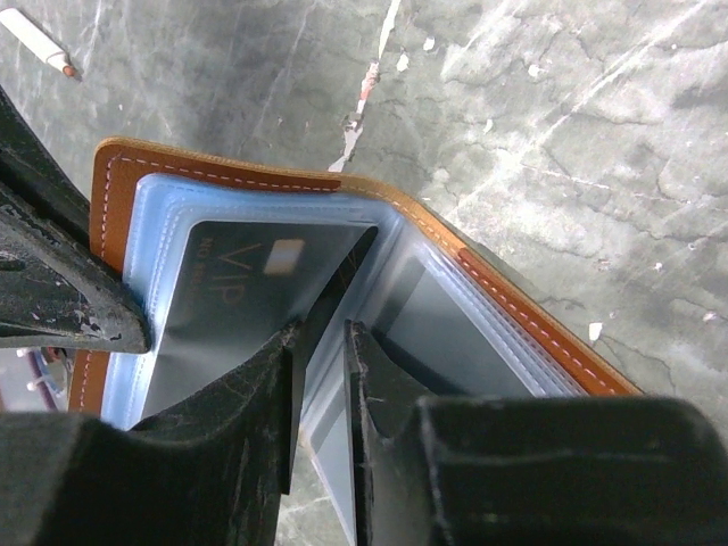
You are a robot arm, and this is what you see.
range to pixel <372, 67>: 13.7 centimetres
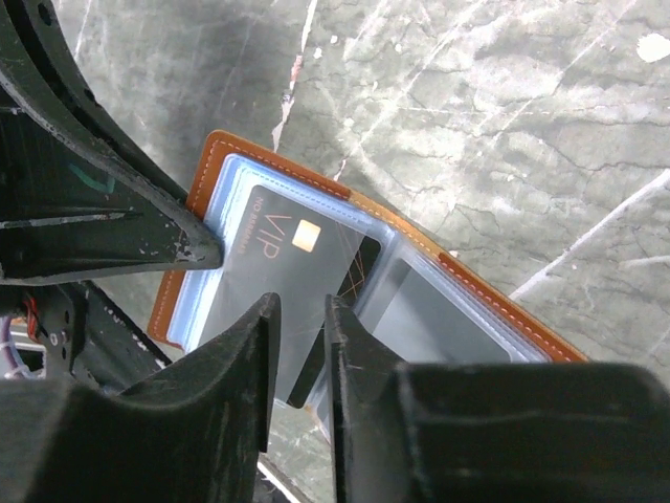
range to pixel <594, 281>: 13.9 centimetres
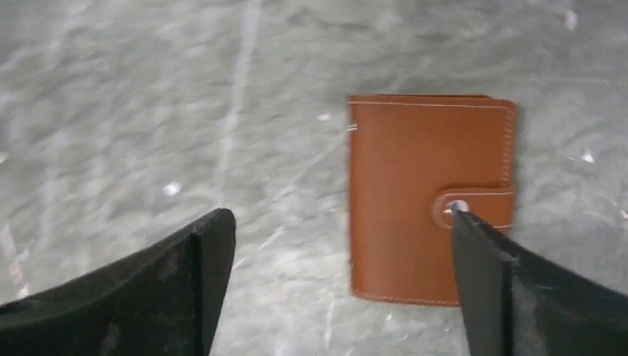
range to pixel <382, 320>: 27.2 centimetres
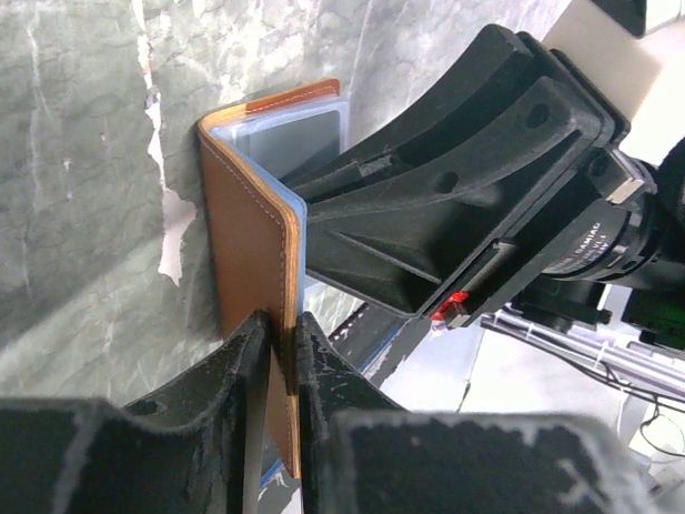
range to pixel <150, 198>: 15.7 centimetres
